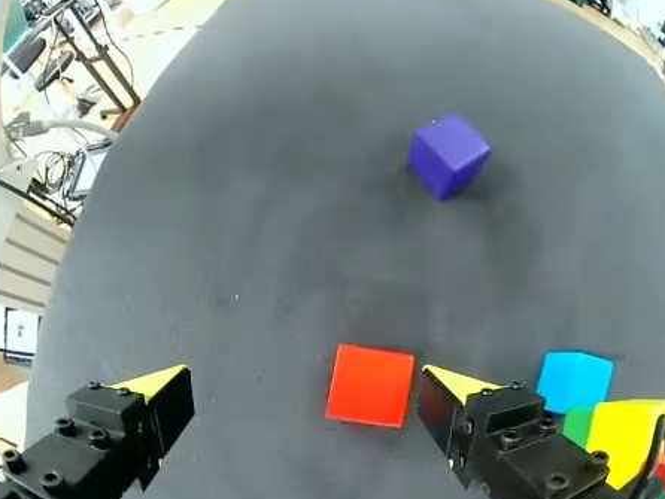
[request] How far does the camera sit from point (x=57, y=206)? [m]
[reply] Point (x=57, y=206) is at a depth of 0.631 m.
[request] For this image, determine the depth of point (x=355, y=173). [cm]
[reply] The depth of point (x=355, y=173) is 17.3 cm.
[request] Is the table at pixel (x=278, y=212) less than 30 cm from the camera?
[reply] yes
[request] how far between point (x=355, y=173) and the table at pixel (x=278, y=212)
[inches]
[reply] Point (x=355, y=173) and the table at pixel (x=278, y=212) sit about 1.9 in from each other.
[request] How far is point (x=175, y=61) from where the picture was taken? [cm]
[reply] The depth of point (x=175, y=61) is 22.8 cm.
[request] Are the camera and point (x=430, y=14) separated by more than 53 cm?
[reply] no
